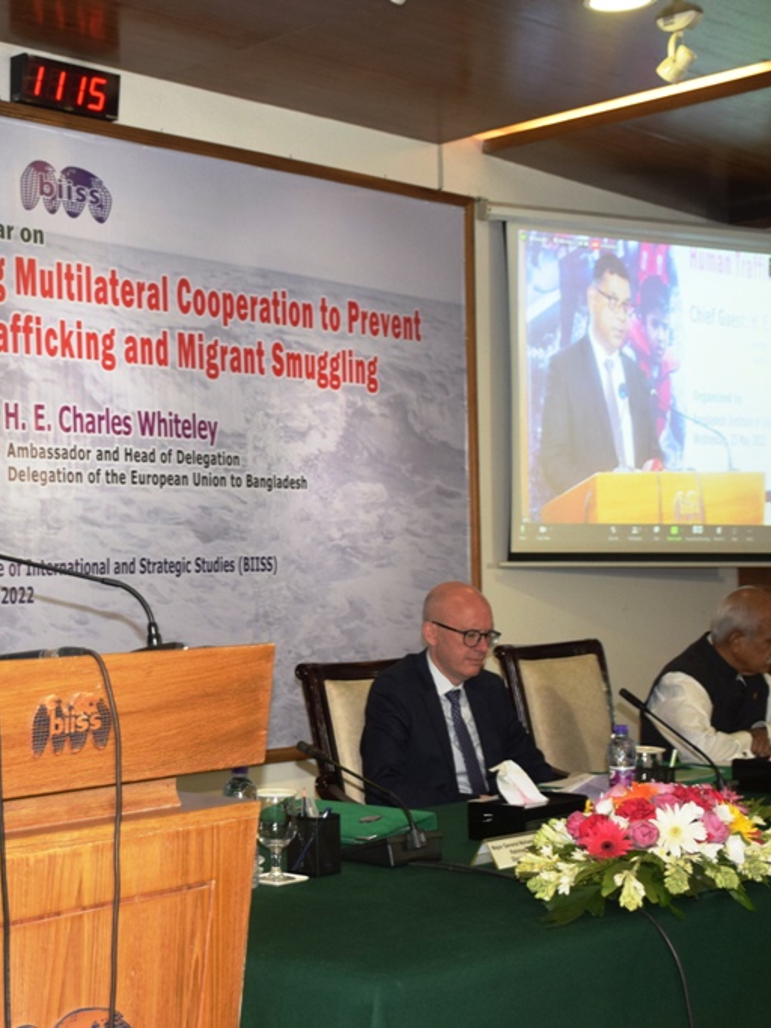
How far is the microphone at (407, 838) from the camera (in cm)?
323.0
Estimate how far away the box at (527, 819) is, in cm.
336.5
